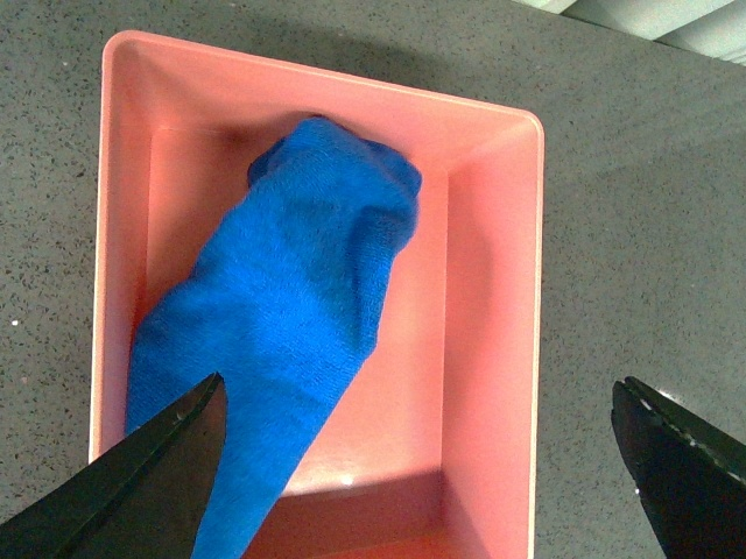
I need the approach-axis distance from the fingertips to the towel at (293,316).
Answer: 136 millimeters.
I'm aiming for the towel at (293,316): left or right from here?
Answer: Left.
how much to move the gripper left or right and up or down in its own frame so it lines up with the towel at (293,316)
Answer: Left: 52 millimeters, then down: 73 millimeters.
